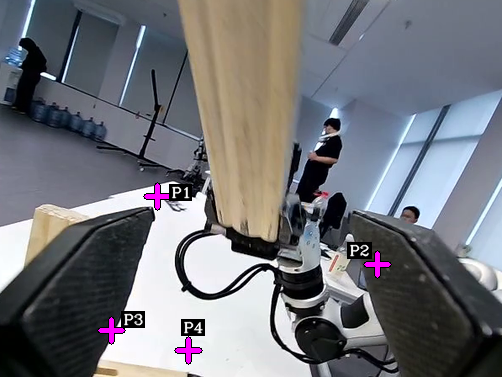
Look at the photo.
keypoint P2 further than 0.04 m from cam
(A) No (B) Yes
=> B
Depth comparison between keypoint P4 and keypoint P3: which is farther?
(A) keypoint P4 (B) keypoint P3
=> A
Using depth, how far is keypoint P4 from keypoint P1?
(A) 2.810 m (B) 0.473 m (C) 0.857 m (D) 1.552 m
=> C
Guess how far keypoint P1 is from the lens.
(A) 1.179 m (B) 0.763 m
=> A
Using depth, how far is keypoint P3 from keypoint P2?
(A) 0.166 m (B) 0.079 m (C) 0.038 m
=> B
